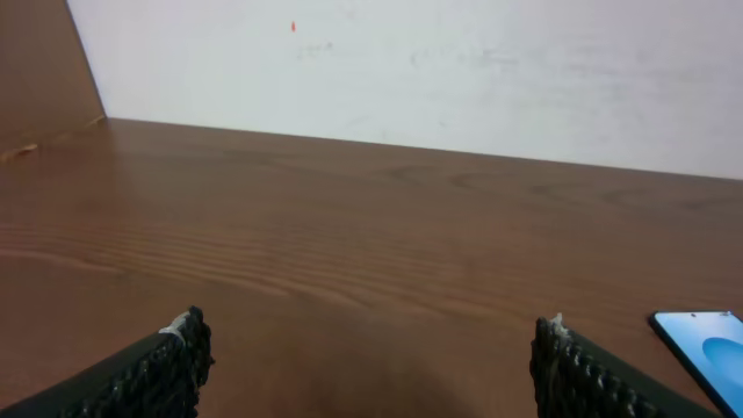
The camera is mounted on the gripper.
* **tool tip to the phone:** 34.0 cm
